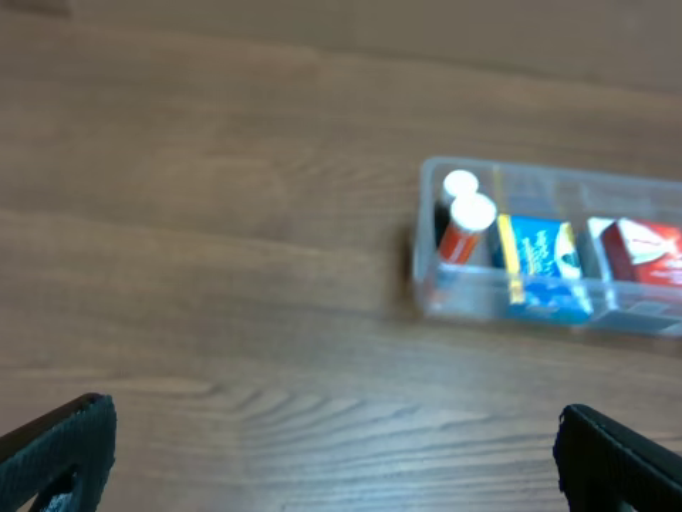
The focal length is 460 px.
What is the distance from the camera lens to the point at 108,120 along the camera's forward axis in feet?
1.911

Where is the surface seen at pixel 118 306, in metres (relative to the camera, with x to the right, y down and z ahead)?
(-0.217, 0.049, 0.446)

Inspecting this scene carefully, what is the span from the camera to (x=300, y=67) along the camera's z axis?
0.678 metres

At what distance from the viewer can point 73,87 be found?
61.2 centimetres

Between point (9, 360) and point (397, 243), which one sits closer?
point (9, 360)

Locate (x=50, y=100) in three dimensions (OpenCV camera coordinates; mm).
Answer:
(-380, -204, 594)

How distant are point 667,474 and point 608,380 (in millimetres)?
451

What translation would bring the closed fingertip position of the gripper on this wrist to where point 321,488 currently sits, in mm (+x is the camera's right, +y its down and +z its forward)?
(-13, 156, 280)

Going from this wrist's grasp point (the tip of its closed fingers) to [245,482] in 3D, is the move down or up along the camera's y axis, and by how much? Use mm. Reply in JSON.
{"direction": "down", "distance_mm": 150}

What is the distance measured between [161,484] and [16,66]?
597 mm

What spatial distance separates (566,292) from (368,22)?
48.3 cm

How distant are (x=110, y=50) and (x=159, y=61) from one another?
7.7 cm

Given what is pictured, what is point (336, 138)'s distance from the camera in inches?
23.75

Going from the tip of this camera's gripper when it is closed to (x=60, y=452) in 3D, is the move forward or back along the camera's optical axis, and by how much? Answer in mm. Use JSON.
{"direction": "back", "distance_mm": 18}

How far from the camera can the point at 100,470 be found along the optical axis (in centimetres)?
9.0

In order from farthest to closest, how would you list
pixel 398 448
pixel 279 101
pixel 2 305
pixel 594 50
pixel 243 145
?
pixel 594 50, pixel 279 101, pixel 243 145, pixel 2 305, pixel 398 448

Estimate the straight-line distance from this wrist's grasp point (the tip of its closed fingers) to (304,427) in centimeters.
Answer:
32.8

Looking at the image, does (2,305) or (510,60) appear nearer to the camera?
(2,305)

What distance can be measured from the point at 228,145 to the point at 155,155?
0.287 ft

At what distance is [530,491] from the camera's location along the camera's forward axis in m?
0.390

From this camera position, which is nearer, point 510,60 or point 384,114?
point 384,114

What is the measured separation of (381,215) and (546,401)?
0.844ft

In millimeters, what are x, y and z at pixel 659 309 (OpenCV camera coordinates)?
(295, 49, 427)

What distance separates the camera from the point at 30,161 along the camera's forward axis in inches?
21.02

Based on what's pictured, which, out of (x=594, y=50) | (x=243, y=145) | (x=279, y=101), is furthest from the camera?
(x=594, y=50)

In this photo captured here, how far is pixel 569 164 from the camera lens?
0.618 m

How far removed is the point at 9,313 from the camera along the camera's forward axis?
1.411 ft
